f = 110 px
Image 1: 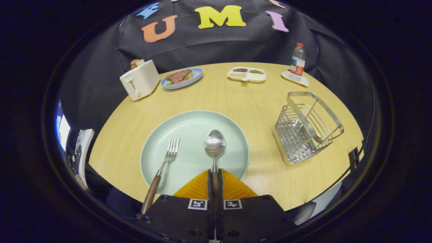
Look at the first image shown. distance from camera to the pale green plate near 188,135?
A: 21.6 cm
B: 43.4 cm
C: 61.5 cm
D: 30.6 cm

A

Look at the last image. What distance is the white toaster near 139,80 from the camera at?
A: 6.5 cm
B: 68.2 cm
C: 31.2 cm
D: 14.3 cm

C

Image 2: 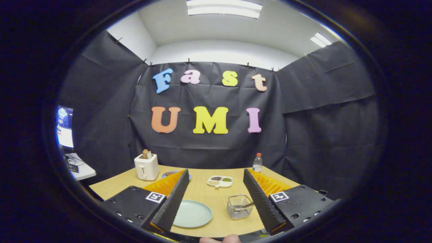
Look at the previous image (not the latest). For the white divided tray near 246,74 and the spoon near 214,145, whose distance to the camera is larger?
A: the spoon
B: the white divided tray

B

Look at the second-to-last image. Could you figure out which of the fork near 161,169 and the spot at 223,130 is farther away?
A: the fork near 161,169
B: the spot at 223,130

B

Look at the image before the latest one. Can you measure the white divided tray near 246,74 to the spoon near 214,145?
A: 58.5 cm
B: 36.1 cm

B

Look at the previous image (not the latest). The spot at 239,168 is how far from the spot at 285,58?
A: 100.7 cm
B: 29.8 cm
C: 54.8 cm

A

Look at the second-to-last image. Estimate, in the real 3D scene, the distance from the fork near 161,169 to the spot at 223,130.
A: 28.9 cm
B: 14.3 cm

B

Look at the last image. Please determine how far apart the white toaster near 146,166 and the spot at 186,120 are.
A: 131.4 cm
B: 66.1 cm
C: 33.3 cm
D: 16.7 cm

B

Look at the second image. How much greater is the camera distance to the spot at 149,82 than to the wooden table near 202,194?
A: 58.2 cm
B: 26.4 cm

A

